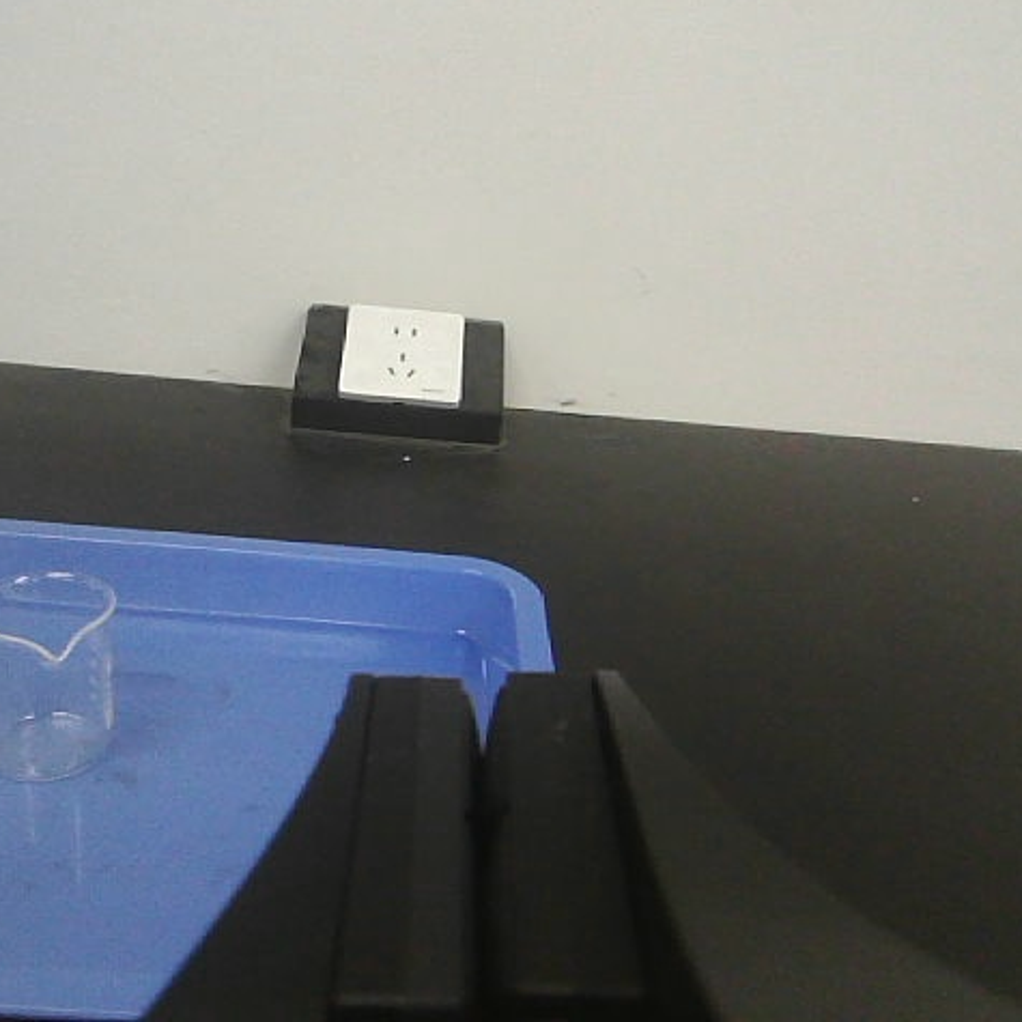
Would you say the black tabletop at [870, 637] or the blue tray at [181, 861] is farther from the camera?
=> the black tabletop
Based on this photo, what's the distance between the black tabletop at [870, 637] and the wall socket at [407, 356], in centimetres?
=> about 38.0 centimetres
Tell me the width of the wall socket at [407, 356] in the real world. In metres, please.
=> about 0.086 metres
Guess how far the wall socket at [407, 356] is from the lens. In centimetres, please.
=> about 77.8 centimetres
